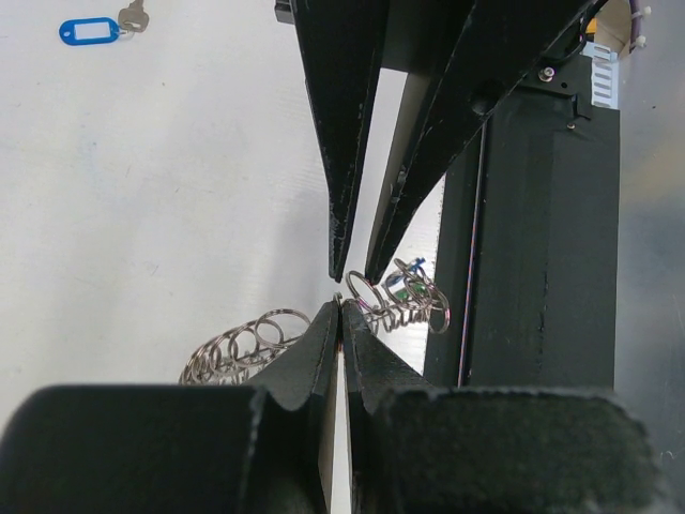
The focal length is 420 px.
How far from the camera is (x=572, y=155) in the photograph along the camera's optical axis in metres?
0.39

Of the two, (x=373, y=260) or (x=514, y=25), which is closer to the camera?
(x=514, y=25)

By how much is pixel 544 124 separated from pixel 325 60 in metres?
0.36

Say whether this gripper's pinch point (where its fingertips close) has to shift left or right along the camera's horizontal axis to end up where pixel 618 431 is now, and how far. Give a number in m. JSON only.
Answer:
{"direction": "right", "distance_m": 0.023}

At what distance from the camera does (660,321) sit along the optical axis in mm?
370

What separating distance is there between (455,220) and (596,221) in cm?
13.1

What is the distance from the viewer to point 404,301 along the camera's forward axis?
349 millimetres

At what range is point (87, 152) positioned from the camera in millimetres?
342

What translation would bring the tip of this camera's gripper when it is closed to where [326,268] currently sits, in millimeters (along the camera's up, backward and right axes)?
(13, -198, -13)

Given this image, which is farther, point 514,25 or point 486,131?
point 486,131

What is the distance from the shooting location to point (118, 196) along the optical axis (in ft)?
1.11

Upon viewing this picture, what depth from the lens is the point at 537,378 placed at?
0.35m

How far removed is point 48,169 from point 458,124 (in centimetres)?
35.4

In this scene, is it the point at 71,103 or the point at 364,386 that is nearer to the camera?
the point at 364,386

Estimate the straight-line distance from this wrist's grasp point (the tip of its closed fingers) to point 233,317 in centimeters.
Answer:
20.2

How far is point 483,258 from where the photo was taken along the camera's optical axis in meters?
0.36

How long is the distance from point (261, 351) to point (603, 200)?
1.092 feet

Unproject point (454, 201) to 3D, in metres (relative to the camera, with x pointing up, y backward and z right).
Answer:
(0.056, -0.377, 0.098)

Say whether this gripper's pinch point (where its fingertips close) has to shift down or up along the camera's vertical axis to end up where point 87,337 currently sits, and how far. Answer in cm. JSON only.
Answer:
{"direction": "down", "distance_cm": 3.9}

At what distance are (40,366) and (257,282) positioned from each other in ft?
0.56

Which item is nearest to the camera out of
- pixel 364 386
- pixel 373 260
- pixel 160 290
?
pixel 364 386

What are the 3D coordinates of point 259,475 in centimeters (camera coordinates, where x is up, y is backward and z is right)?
(-1.7, -3.4, -0.7)

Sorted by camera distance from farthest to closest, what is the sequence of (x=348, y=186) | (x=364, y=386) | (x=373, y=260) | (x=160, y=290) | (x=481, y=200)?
1. (x=481, y=200)
2. (x=160, y=290)
3. (x=373, y=260)
4. (x=348, y=186)
5. (x=364, y=386)

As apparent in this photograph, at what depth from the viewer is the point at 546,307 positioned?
14.16 inches

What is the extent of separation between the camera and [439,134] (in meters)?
0.11

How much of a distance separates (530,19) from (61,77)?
1.308 ft

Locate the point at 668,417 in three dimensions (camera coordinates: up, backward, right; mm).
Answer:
(-131, -355, 277)
